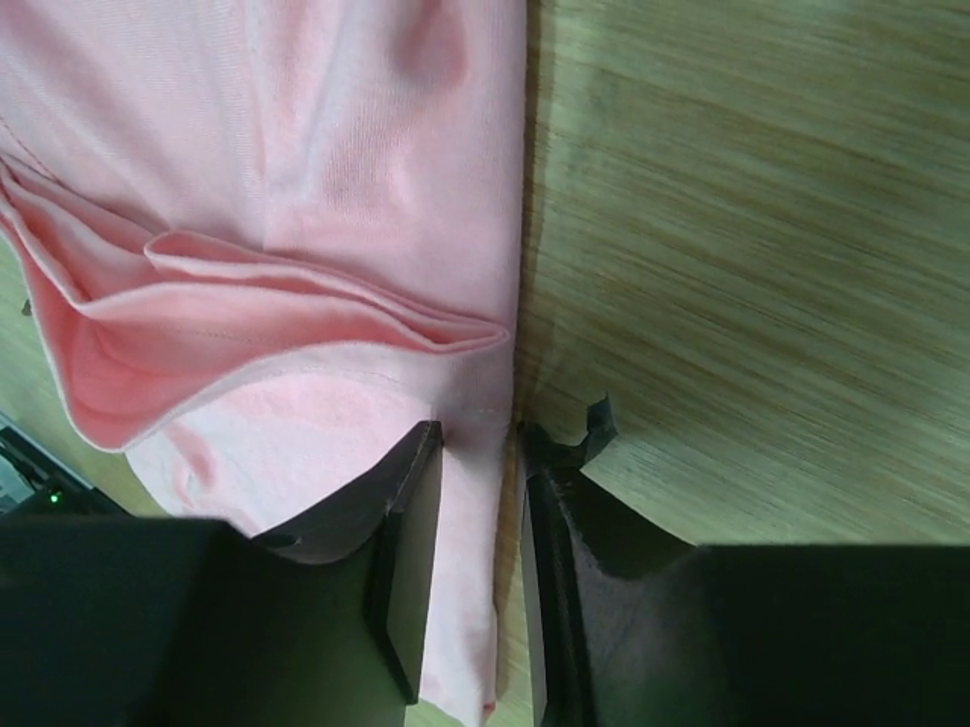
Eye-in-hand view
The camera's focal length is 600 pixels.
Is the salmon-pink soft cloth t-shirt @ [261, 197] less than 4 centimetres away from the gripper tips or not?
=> nope
